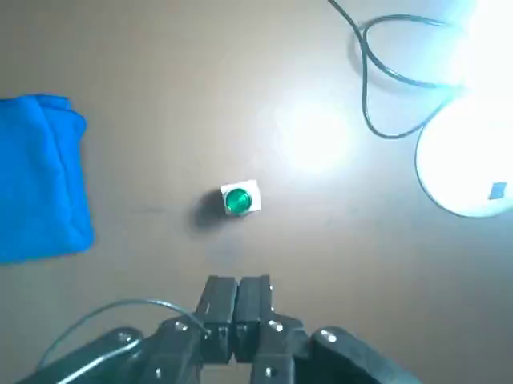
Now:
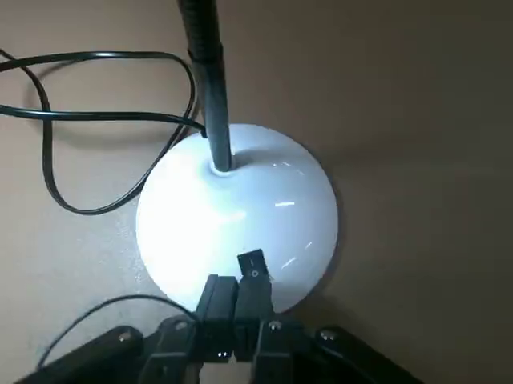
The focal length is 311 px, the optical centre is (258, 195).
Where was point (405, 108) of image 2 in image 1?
out of view
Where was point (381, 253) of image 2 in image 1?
out of view
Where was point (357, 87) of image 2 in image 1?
out of view
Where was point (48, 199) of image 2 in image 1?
[362, 124]
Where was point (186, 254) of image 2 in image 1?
[447, 173]
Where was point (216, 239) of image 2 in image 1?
[468, 168]
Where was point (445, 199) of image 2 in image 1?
out of view
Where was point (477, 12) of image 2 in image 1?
out of view
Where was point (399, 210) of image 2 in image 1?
out of view
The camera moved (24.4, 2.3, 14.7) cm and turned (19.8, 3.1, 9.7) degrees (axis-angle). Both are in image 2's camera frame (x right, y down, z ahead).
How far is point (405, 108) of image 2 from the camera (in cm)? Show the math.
Same point in image 1: out of view, so can't triangulate
Depth by eye: about 25.0 cm
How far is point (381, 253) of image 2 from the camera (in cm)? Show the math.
Same point in image 1: out of view, so can't triangulate
Depth by eye: about 21.9 cm
